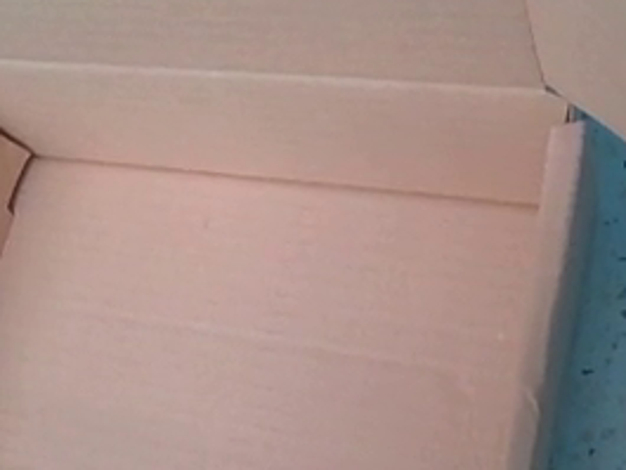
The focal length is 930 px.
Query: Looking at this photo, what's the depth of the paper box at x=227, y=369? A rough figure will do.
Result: 207 mm
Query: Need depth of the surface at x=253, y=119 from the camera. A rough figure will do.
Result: 197 mm
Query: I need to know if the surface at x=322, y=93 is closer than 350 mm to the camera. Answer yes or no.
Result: yes
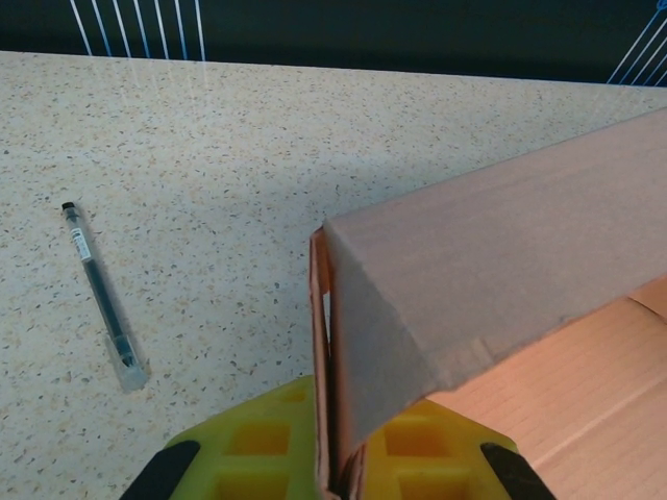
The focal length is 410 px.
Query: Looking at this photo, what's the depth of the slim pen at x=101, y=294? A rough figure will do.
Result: 239 mm
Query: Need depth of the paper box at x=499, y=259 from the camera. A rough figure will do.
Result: 63 mm
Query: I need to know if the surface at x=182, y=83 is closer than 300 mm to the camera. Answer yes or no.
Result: no
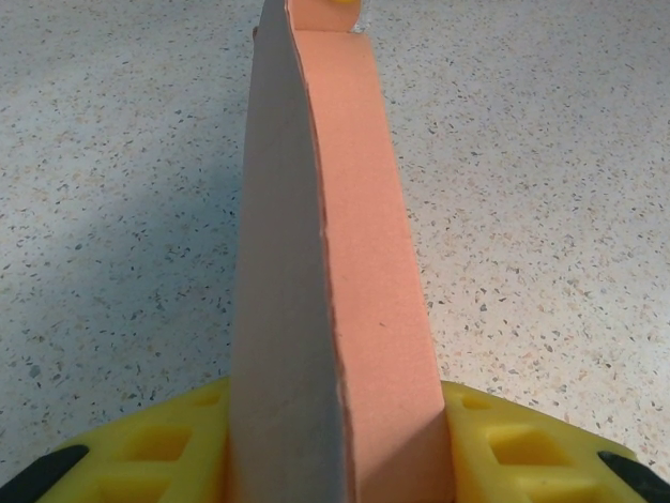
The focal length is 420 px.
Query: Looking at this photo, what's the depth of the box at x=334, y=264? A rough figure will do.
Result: 75 mm
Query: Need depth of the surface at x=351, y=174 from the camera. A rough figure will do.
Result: 87 mm
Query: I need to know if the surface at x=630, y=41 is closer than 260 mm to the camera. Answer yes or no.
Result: no
